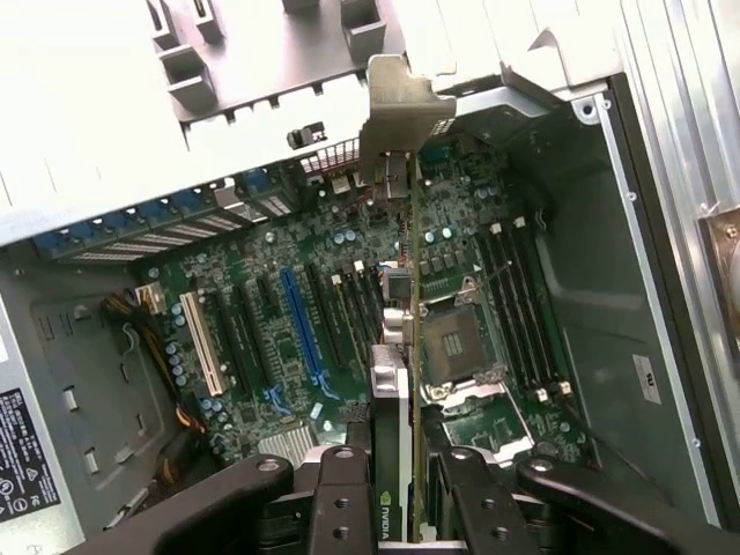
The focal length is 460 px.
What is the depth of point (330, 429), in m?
0.382
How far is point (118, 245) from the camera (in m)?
0.286
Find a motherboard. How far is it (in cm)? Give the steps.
Pixel: (271, 317)
Edges: (172, 375), (547, 291)
Apparent size = sqrt((547 - 172)^2 + (375 - 291)^2) = 384 px
Physical size: about 32.1 cm
Distance from the camera = focal length * physical size / apparent size = 460 * 32.1 / 384 = 38.5 cm
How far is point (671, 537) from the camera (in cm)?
7.7
